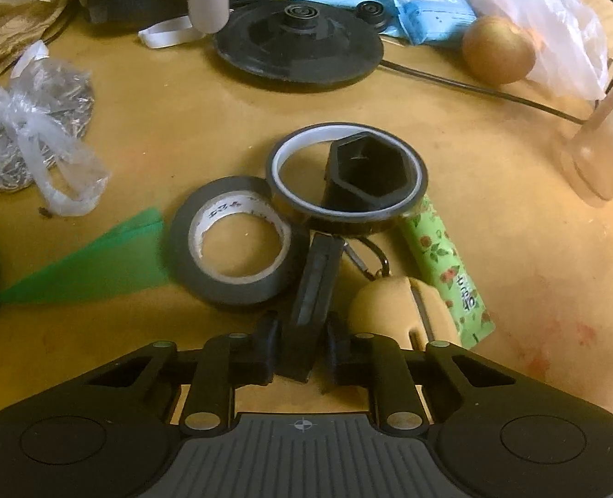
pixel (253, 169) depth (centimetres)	19.7
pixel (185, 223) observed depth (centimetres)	16.3
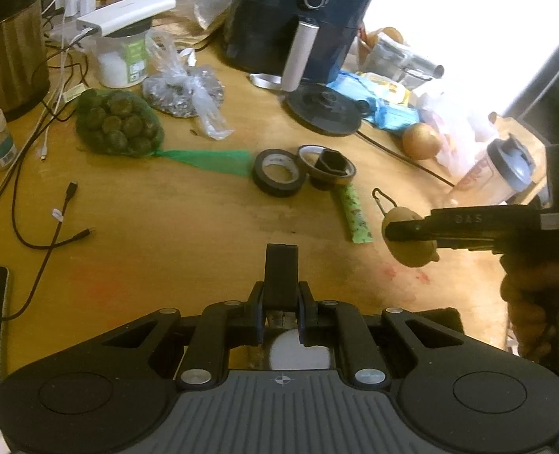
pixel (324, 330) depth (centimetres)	9.4
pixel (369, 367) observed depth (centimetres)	6.3
